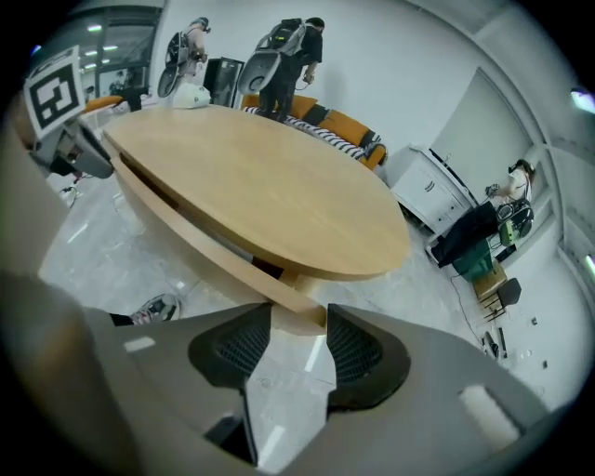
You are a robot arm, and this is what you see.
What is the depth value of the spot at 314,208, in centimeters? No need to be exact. 14 cm or so.
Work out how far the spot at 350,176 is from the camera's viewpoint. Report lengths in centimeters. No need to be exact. It's roughly 27 cm from the lens.
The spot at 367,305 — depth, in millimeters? Roughly 605 mm.
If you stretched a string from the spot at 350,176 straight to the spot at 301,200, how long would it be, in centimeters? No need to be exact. About 18 cm, straight-line.
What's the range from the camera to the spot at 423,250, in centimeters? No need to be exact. Around 123 cm.
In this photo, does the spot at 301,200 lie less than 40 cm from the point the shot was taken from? Yes
